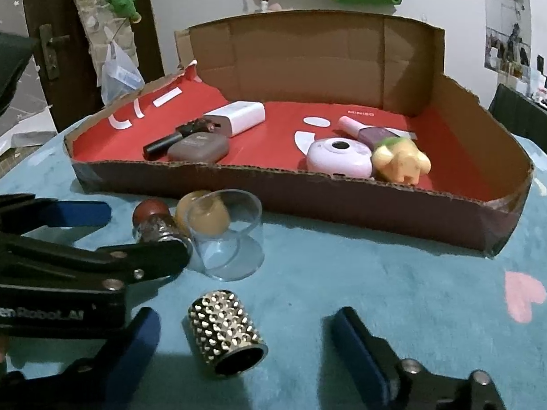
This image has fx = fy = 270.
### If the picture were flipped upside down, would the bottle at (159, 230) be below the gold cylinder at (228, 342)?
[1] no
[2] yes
[2] yes

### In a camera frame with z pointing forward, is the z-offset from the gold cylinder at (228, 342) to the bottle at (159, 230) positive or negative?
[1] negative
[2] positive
[2] positive

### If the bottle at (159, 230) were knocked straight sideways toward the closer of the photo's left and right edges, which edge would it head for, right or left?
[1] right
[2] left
[2] left

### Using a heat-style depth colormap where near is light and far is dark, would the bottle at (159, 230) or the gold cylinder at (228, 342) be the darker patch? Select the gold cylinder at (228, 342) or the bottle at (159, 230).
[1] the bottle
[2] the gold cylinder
[1] the bottle

